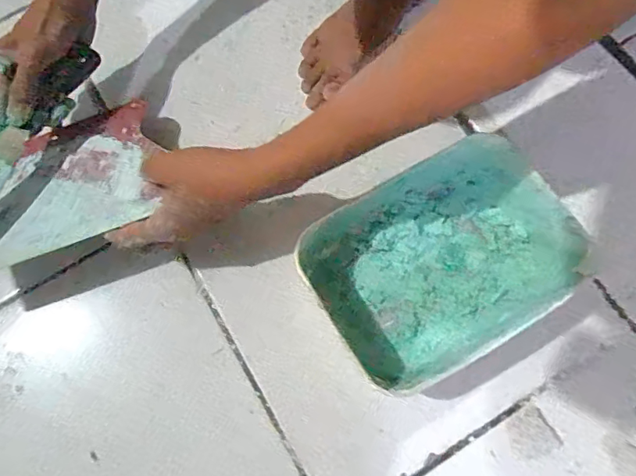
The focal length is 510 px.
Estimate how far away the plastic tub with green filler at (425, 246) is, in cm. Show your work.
Opposite edges: (337, 332), (557, 195)
True size: about 22.2 cm
Size in the image = sqrt((557 - 337)^2 + (332 - 195)^2) = 259 px
Distance = focal length * true size / size in the image = 510 * 22.2 / 259 = 43.7 cm
